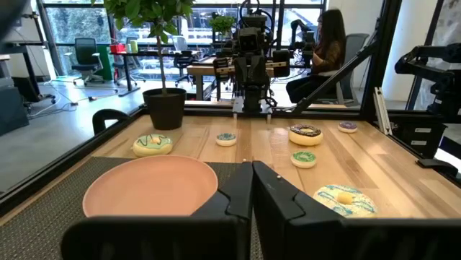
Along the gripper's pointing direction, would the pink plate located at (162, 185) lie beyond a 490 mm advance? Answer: nope
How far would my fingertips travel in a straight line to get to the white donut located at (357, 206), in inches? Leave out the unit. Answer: 10
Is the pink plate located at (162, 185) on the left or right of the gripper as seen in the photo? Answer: left
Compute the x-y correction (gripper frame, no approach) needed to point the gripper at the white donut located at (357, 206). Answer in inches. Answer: 6 to the right / 6 down
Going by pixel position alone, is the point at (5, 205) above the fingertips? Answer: nope
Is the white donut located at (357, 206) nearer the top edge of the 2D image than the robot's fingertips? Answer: nope
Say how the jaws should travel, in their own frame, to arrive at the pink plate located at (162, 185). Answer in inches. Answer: 5 to the left / 6 down / 9 forward
